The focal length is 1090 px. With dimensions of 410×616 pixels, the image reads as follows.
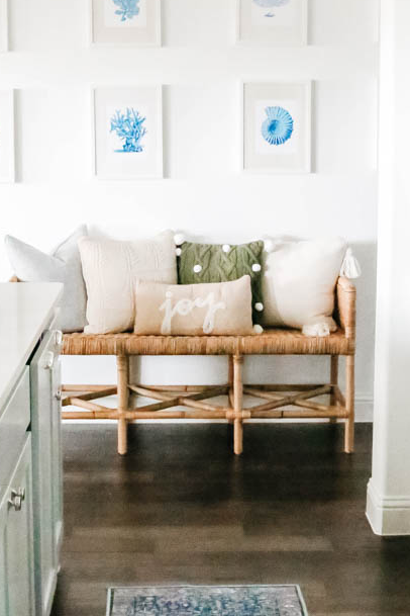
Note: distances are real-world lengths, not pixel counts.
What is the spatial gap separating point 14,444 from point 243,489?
2007 mm

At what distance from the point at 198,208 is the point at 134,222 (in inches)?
11.7

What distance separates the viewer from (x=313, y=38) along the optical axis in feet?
16.0

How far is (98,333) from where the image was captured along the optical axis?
4.68 metres

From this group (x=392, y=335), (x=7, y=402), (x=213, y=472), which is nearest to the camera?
(x=7, y=402)

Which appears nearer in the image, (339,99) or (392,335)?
(392,335)

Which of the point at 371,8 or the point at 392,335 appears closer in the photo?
the point at 392,335

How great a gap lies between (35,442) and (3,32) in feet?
8.56

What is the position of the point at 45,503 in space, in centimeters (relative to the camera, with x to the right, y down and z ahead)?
(-43, 52, 298)

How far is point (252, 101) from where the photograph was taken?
4.88 meters

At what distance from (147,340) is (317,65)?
1474mm

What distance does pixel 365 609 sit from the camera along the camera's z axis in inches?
128

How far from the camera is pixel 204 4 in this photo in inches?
190

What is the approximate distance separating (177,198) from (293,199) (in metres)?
0.53

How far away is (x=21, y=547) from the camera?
8.24ft

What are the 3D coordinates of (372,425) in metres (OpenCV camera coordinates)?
(0.76, 0.53, 4.95)

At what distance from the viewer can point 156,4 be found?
4790mm

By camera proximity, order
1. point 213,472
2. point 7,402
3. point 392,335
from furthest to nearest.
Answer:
1. point 213,472
2. point 392,335
3. point 7,402

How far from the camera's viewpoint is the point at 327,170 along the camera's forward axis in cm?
497

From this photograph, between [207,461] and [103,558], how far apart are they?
3.47 feet

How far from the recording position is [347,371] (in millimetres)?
4633

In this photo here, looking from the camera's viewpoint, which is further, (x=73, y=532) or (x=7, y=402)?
(x=73, y=532)

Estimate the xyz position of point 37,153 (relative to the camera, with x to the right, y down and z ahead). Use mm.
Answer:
(-761, -705, 4921)
